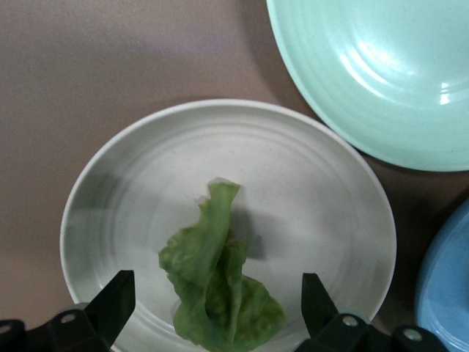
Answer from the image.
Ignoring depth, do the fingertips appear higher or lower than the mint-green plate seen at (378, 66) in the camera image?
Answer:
lower
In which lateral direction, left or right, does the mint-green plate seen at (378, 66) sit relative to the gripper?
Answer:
right
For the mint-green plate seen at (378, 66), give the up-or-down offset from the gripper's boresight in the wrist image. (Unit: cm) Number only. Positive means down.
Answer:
-12.2
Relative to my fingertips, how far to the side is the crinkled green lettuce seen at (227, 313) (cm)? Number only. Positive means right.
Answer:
+0.5
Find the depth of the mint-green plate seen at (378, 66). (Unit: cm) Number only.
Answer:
14.8
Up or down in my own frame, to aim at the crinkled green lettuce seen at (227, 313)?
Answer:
down
